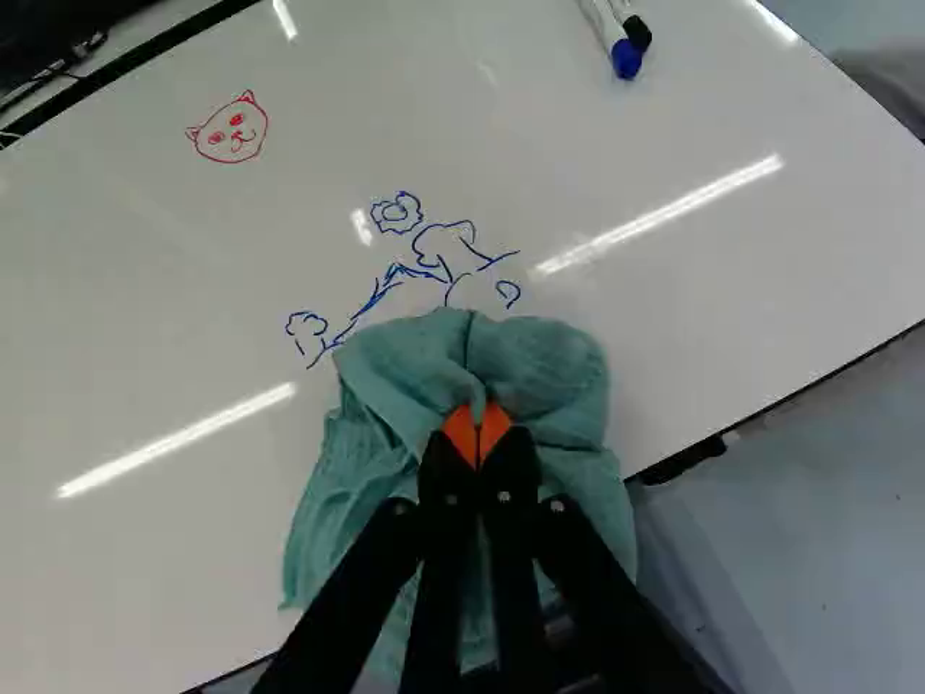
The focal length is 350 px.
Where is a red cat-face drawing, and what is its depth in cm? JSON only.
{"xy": [229, 138], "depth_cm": 31.9}
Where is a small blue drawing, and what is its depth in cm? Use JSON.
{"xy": [438, 242], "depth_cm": 26.0}
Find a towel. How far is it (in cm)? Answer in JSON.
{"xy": [409, 369], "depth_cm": 19.2}
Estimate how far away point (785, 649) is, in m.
0.748
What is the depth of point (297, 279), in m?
0.267
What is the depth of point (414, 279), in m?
0.255
